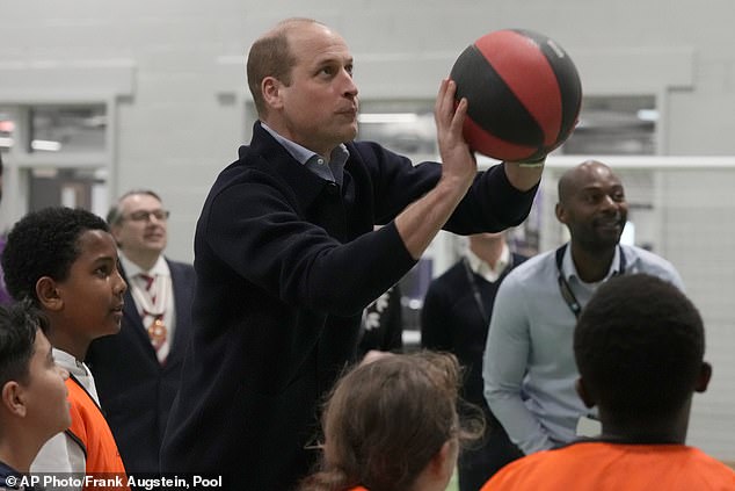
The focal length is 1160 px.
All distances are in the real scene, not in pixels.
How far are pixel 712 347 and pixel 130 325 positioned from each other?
11.2ft

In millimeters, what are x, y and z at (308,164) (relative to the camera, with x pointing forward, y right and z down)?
(2701, -136, -189)

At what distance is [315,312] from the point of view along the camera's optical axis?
2.62 metres

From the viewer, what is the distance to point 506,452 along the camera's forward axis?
4.82 metres

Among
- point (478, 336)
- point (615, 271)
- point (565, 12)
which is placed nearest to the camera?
point (615, 271)

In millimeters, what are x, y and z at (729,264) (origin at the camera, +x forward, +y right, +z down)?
(6461, 2019, 103)

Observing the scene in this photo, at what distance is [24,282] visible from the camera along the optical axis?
305cm

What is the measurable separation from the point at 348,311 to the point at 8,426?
2.40 feet

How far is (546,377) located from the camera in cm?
435

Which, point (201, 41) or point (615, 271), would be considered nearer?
point (615, 271)

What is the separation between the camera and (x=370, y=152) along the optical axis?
294 cm

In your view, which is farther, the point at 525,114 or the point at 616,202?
the point at 616,202

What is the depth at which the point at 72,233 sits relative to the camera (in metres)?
3.10

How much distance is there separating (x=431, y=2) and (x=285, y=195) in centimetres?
537

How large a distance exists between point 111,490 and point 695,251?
471 centimetres

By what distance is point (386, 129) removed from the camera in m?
8.09

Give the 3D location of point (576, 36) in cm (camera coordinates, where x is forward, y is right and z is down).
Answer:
(741, 134, -133)

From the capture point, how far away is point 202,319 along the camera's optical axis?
2.67 m

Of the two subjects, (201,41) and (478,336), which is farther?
(201,41)

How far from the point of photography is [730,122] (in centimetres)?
713

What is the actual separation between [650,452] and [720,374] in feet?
16.3

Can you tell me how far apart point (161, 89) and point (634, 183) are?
348 centimetres

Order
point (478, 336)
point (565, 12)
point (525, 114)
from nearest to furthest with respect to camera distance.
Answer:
point (525, 114) < point (478, 336) < point (565, 12)
